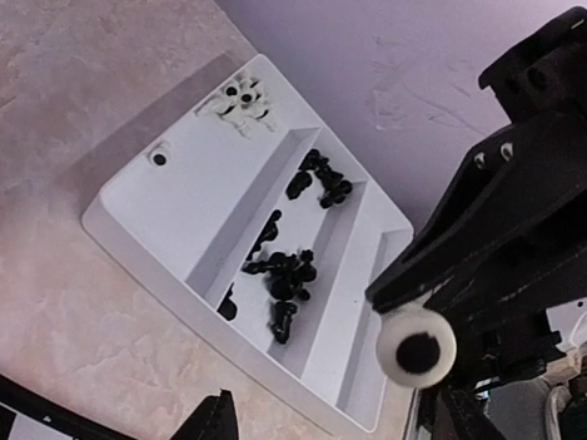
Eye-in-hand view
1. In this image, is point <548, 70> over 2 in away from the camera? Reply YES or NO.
YES.
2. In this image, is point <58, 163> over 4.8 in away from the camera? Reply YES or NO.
YES.
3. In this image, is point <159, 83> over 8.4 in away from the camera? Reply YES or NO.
YES.
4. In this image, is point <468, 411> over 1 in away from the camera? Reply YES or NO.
YES.
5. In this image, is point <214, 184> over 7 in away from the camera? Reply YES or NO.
YES.
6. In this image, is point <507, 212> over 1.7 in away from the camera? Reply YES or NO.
YES.
